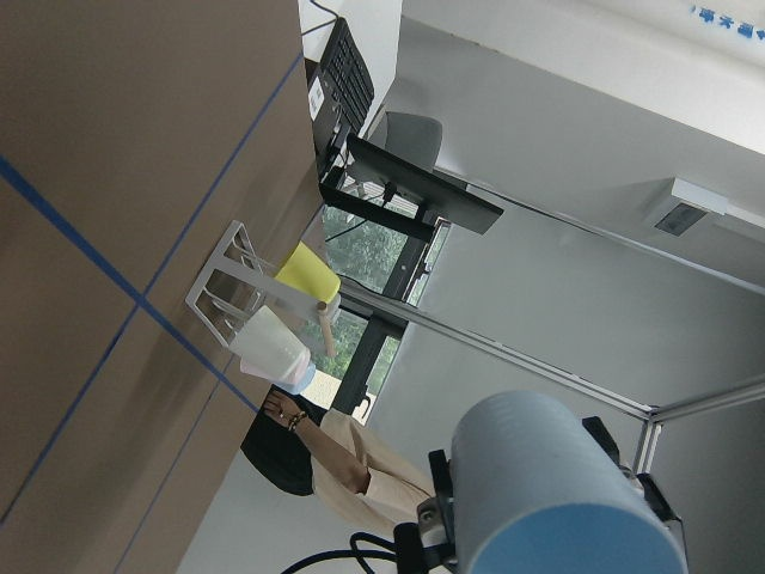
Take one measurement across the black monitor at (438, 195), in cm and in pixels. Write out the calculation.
Physical span ≈ 31.3 cm
Edge pixels: (350, 152), (493, 223)
Span in the image = √((493 - 350)² + (223 - 152)²) = 160 px
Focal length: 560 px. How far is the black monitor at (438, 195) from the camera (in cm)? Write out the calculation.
Distance = focal length · physical span / span in the image = 560 · 31.3 / 160 = 109.5 cm
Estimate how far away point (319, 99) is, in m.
1.002
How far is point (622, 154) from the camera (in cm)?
244.5
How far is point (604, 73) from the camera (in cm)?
220.3
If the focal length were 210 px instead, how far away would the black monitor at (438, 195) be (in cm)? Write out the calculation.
Distance = focal length · physical span / span in the image = 210 · 31.3 / 160 = 41.1 cm
